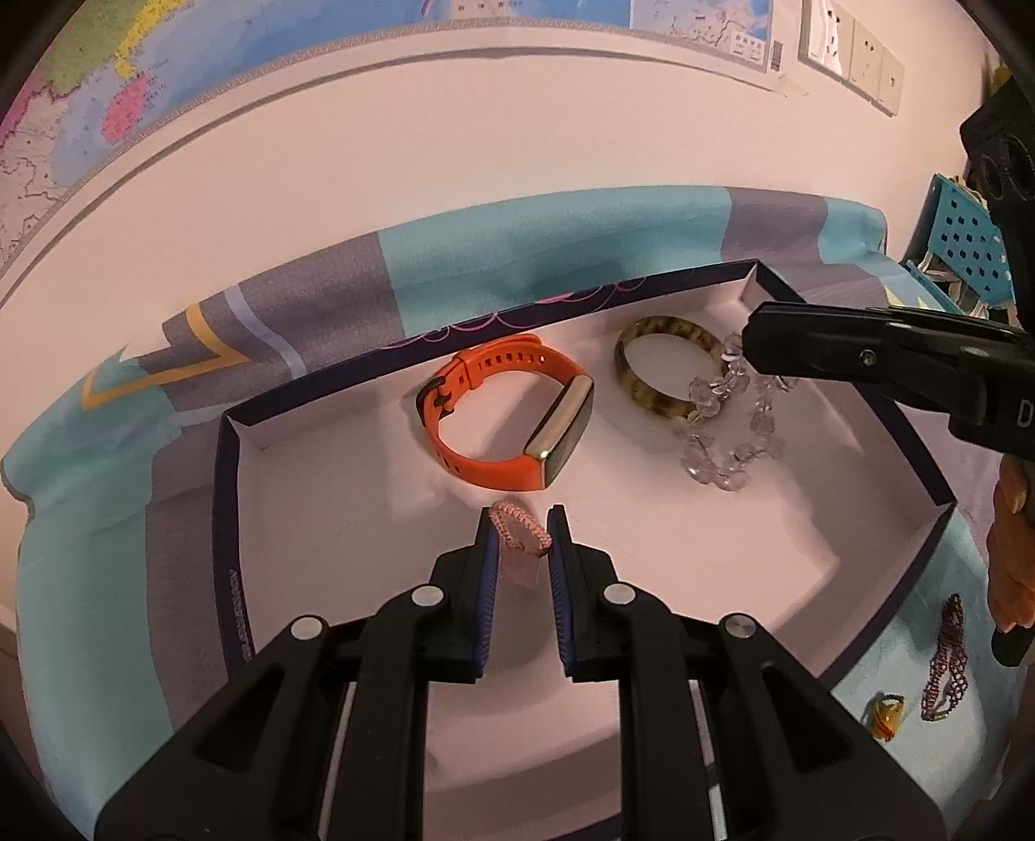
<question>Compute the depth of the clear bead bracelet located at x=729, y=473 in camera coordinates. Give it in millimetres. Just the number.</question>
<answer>149</answer>
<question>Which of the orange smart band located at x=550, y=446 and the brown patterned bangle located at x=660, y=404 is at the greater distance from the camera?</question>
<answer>brown patterned bangle</answer>
